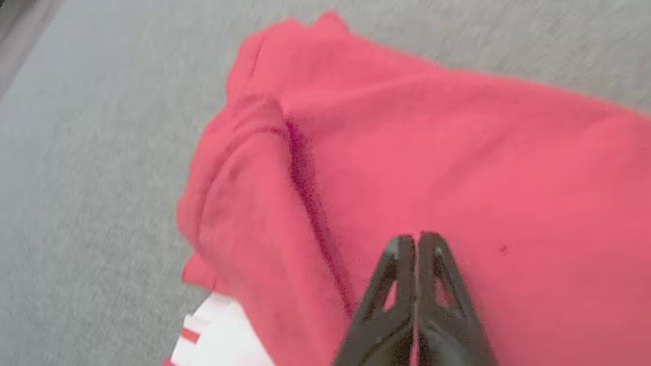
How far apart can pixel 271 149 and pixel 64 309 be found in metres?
0.19

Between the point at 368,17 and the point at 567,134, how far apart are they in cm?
12.1

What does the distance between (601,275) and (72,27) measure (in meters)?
0.45

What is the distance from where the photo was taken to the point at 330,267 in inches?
5.04

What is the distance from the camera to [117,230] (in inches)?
10.12

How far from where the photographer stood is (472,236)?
11.1 centimetres

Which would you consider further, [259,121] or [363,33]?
[363,33]

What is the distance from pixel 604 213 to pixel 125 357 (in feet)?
0.67

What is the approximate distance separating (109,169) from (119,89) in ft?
0.19

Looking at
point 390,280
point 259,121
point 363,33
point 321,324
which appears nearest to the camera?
point 390,280

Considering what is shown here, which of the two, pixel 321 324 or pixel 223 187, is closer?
pixel 321 324

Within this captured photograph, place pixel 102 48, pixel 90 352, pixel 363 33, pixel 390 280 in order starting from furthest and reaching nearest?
1. pixel 102 48
2. pixel 90 352
3. pixel 363 33
4. pixel 390 280

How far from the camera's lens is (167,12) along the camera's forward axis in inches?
12.90

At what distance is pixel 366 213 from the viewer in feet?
0.42

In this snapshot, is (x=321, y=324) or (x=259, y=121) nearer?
(x=321, y=324)

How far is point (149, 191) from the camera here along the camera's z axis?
0.826 ft

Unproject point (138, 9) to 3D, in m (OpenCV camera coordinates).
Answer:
(-0.127, -0.119, 0.360)

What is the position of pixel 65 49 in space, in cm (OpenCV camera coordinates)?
(-20.1, -10.3, 41.5)

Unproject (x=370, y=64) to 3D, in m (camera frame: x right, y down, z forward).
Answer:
(0.014, -0.035, 0.143)

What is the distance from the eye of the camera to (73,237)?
282 mm

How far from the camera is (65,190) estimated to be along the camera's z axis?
0.31m

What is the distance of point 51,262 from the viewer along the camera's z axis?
0.947ft
